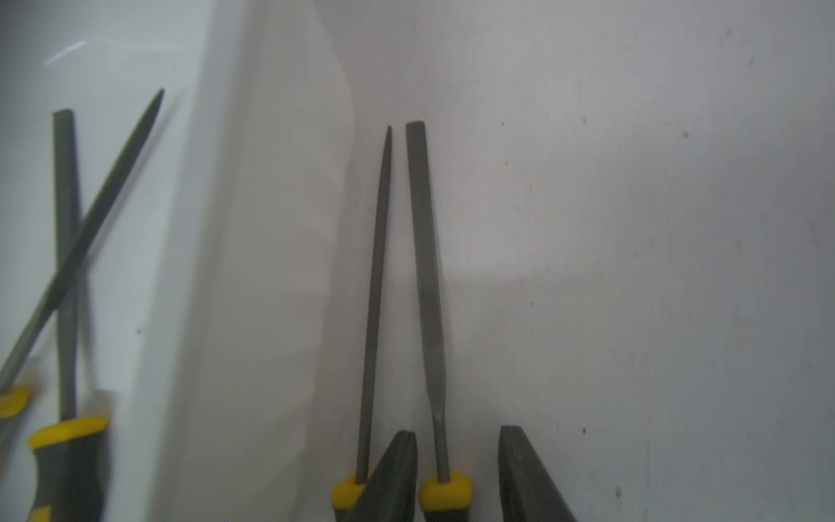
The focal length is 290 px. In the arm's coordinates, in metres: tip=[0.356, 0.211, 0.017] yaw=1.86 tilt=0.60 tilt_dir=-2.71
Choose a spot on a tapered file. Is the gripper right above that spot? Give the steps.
Tapered file: at (378, 294)
Where the gripper would land: (450, 434)
Error right in the image ≈ -0.026 m
Error up in the image ≈ 0.044 m
Image right, in the arm's axes = (cos(yaw), sin(yaw)) = (cos(1.86), sin(1.86)) = (-0.285, 0.958)
Image up, in the arm's axes = (-sin(yaw), cos(yaw)) = (-0.958, -0.285)
Move = error right * image right + error up * image up = -0.026 * (-0.285, 0.958) + 0.044 * (-0.958, -0.285) = (-0.035, -0.037) m
Target = tip + move = (0.356, 0.211) + (-0.035, -0.037) = (0.321, 0.174) m
Distance to move = sqrt((-0.035)^2 + (-0.037)^2) = 0.051 m
Lined up (within 0.02 m)? 0.051 >= 0.02, so no
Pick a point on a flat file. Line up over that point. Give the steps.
Flat file: at (427, 272)
Where the gripper would land: (450, 434)
Error right in the image ≈ -0.009 m
Error up in the image ≈ 0.052 m
Image right, in the arm's axes = (cos(yaw), sin(yaw)) = (cos(1.86), sin(1.86)) = (-0.285, 0.958)
Image up, in the arm's axes = (-sin(yaw), cos(yaw)) = (-0.958, -0.285)
Move = error right * image right + error up * image up = -0.009 * (-0.285, 0.958) + 0.052 * (-0.958, -0.285) = (-0.047, -0.023) m
Target = tip + move = (0.356, 0.211) + (-0.047, -0.023) = (0.309, 0.188) m
Distance to move = sqrt((-0.047)^2 + (-0.023)^2) = 0.052 m
Lined up to begin with (within 0.02 m)? 0.052 >= 0.02, so no
